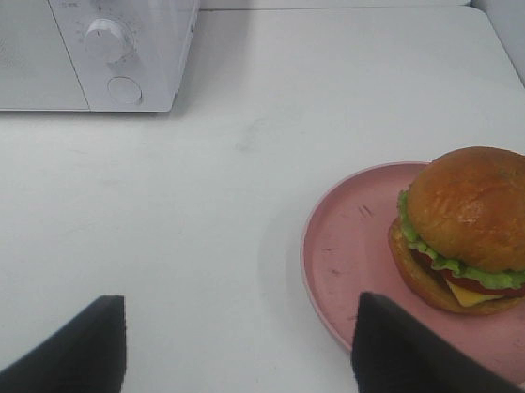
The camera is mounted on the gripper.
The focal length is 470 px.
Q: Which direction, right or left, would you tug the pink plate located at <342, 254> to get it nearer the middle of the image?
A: left
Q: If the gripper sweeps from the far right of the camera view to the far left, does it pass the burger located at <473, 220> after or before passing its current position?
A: before
